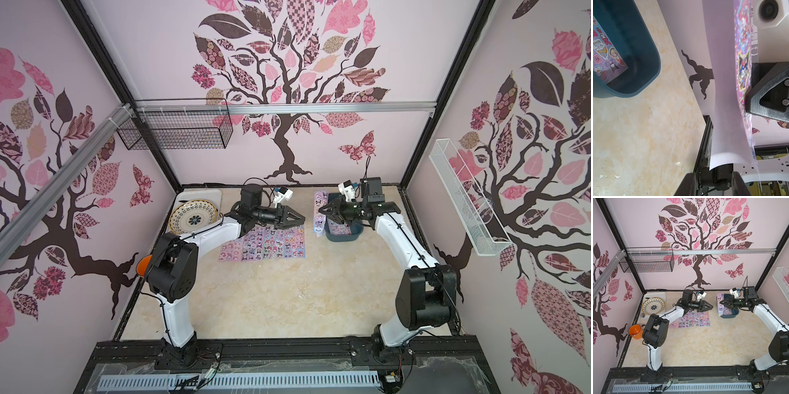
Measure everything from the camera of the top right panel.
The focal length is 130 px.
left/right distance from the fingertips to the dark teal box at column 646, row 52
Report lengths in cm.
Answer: 14.5 cm to the left.
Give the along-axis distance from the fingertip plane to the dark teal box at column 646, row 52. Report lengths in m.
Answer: 0.257 m in the pointing direction.
